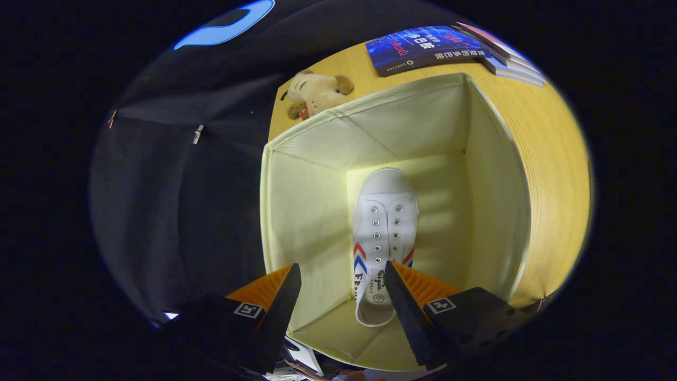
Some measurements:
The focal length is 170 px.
> Tell me the distance from the viewpoint to the surface at <385, 164>.
About 10.0 inches.
> Tell me the distance from the viewpoint to the tan plush dog at <317, 94>.
About 11.8 inches.
> Tell me the distance from the viewpoint to the surface at <208, 133>.
About 23.1 inches.
